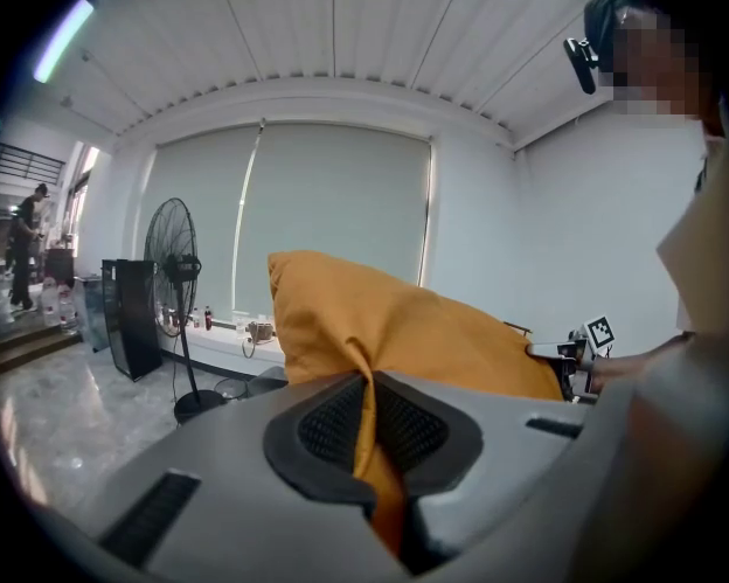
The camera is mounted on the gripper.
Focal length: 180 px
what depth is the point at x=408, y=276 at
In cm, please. 160.7 cm.
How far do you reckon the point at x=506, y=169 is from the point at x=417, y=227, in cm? I get 128.6 cm.
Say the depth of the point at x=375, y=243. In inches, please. Roughly 60.2 in from the viewpoint.
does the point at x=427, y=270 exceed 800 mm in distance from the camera yes
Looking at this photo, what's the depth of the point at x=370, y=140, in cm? 138.1 cm.
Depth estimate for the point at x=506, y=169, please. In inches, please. 53.9 in.
